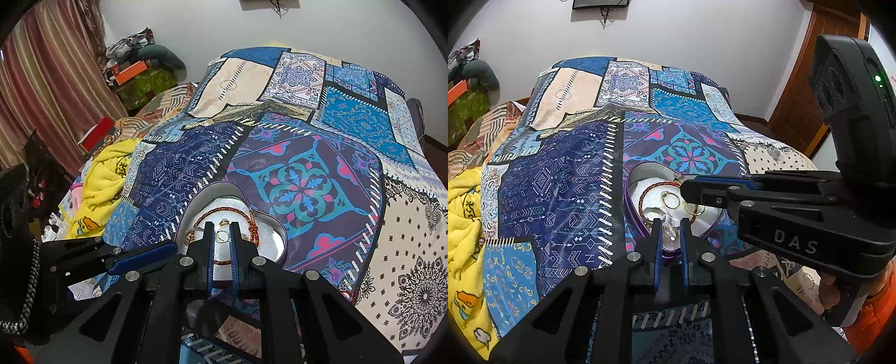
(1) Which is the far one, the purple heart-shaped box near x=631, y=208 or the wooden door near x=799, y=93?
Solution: The more distant is the wooden door.
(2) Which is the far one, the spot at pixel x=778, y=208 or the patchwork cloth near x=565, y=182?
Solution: The more distant is the patchwork cloth near x=565, y=182.
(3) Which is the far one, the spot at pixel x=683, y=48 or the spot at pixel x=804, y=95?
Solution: The more distant is the spot at pixel x=804, y=95.
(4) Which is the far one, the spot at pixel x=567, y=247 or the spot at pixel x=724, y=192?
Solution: The more distant is the spot at pixel x=567, y=247.
